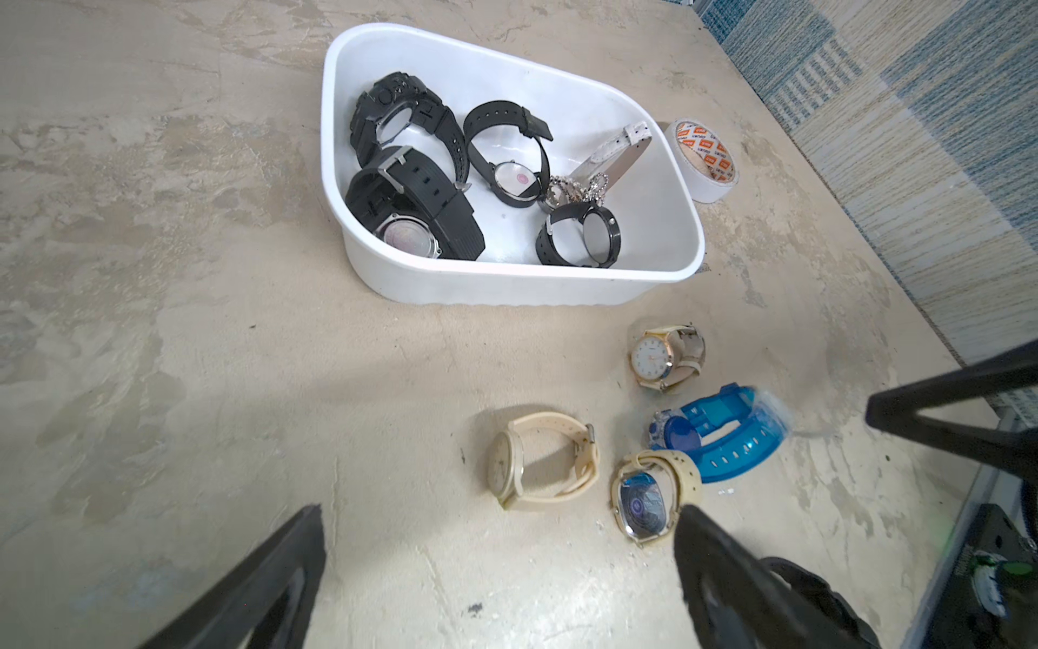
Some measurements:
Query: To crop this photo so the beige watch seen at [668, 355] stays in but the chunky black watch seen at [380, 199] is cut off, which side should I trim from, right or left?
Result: left
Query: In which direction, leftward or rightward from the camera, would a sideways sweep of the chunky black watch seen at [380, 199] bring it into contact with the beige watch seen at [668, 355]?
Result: rightward
